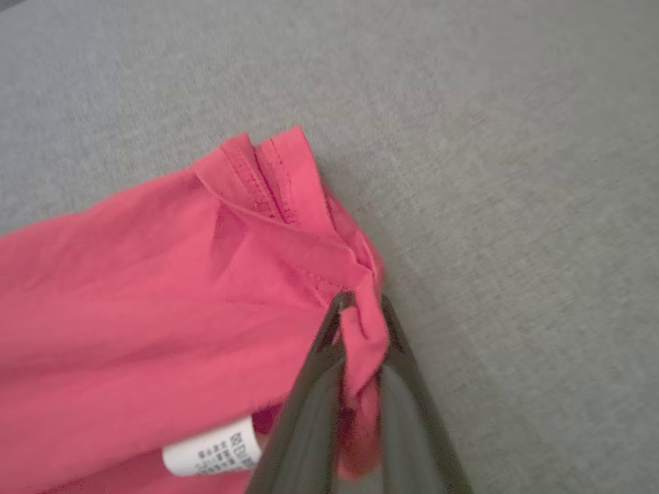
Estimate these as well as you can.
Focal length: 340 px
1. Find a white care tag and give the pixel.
(211, 453)
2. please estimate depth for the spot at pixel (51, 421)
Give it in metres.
0.106 m.
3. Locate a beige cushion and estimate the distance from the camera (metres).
I'd need a view that shows the beige cushion, and this one doesn't.
